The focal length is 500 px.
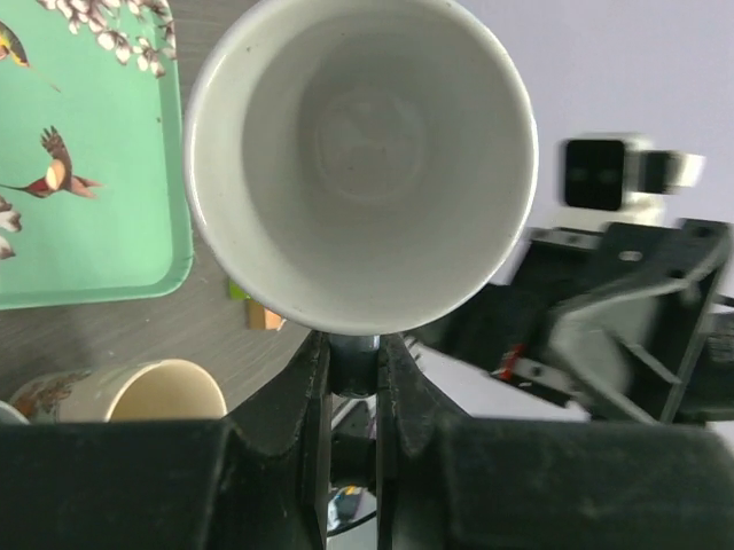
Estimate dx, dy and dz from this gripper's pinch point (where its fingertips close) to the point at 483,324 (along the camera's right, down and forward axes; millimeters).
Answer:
(68, 8, 122)

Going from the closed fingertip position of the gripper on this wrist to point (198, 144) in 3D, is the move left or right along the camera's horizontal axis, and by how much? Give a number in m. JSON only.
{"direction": "left", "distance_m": 0.028}

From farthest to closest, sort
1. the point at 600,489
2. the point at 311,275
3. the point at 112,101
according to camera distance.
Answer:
the point at 112,101 → the point at 311,275 → the point at 600,489

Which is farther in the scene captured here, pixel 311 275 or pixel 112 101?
pixel 112 101

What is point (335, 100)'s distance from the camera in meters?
0.132

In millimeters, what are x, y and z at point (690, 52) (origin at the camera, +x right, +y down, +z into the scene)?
(385, -265, 590)

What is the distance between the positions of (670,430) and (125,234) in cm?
46.2

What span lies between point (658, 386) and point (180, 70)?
503mm

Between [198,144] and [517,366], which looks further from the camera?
[517,366]

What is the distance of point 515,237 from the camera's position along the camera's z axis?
10.1 cm

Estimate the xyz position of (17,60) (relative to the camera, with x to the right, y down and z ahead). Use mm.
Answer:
(-263, -162, 365)

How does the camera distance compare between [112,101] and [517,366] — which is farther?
[112,101]

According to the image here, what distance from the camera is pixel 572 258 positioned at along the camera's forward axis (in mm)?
269

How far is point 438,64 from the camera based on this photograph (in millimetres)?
109

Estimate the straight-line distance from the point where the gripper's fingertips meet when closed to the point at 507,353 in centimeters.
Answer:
13.4

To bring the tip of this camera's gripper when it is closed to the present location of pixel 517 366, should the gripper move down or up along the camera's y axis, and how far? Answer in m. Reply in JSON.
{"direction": "down", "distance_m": 0.028}

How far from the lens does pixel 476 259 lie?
0.106 metres

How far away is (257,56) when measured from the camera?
0.102 metres

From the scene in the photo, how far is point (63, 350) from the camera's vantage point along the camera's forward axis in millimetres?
378

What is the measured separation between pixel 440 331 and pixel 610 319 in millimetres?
107

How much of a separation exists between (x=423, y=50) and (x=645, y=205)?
22.3cm

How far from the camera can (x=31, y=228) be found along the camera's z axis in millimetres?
362

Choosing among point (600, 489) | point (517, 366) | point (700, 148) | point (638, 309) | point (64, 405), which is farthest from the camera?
point (700, 148)

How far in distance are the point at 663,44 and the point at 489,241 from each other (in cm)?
65.4

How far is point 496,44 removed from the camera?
0.094 m

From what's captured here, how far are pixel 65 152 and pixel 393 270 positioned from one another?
37.9 cm

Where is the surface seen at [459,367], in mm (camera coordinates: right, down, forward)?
(164, 164, 885)
